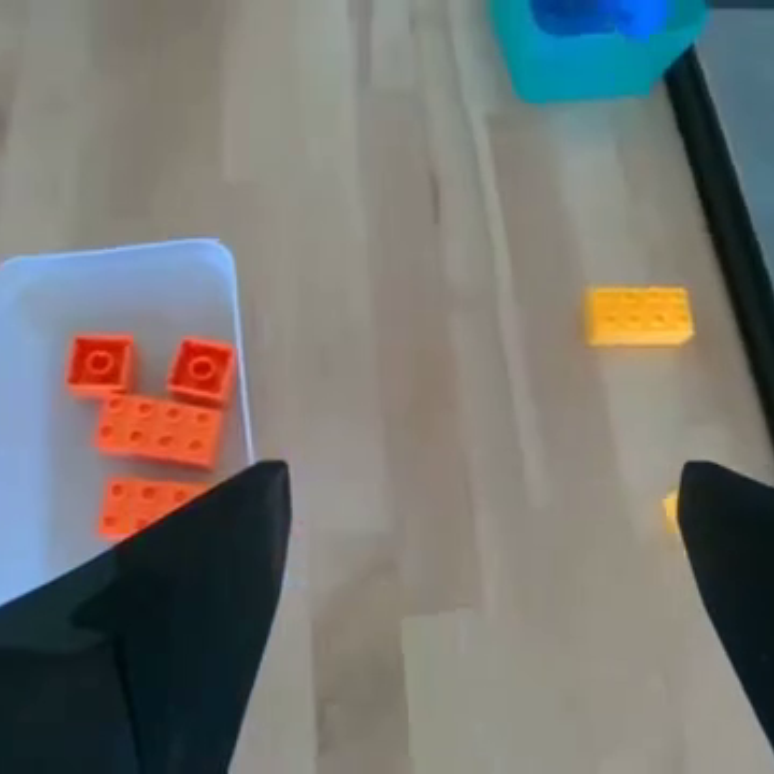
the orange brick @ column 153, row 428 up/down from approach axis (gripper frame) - Down 4 inches.
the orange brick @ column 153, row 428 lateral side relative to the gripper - Left.
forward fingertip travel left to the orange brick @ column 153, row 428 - 10 inches.
